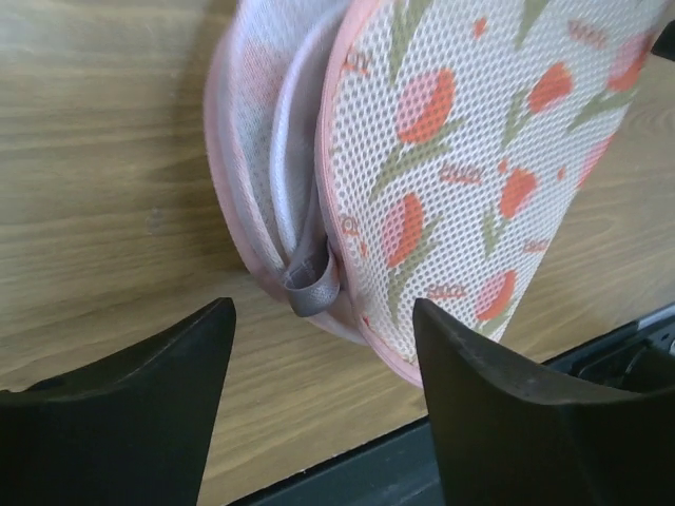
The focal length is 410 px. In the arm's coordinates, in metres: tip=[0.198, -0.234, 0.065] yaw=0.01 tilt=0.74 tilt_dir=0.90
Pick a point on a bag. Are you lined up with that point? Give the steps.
Bag: at (404, 148)
Going straight down, the gripper lands at: (274, 271)
Error right in the image: about 0.036 m
Error up in the image: about 0.056 m
Image right, in the arm's axes = (cos(yaw), sin(yaw)) = (cos(0.01), sin(0.01)) = (1.000, 0.010)
Image up, in the arm's axes = (-sin(yaw), cos(yaw)) = (-0.010, 1.000)
Move = error right * image right + error up * image up = 0.036 * (1.000, 0.010) + 0.056 * (-0.010, 1.000) = (0.035, 0.056) m
New position = tip + move = (0.198, -0.234) + (0.035, 0.056) = (0.233, -0.178) m
Distance to move = sqrt(0.035^2 + 0.056^2) = 0.066 m
Lined up (within 0.02 m)? 0.066 >= 0.02, so no
